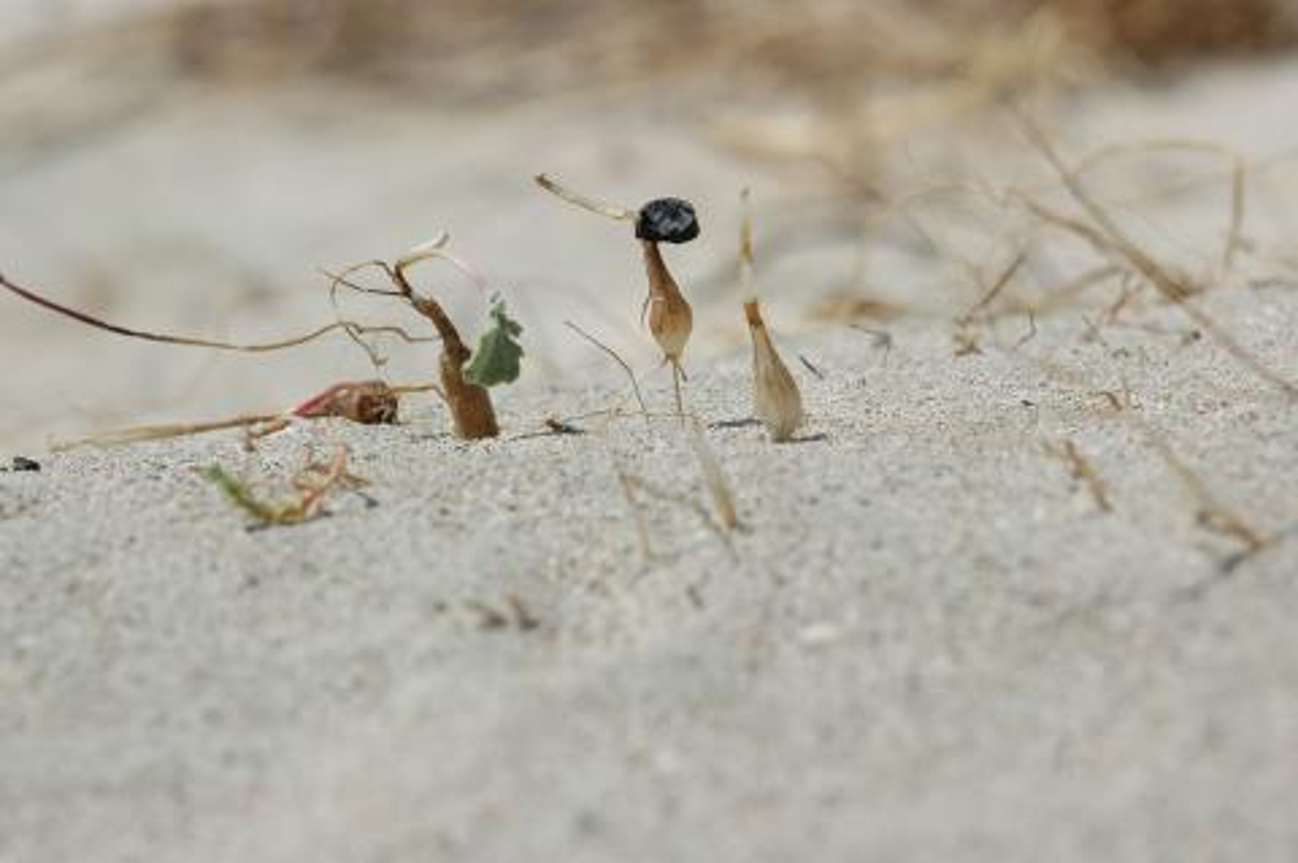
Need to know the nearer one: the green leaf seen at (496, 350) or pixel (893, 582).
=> pixel (893, 582)
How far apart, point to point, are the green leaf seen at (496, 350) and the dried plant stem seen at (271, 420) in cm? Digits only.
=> 4.1
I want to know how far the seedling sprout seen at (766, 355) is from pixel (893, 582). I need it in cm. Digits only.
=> 4.9
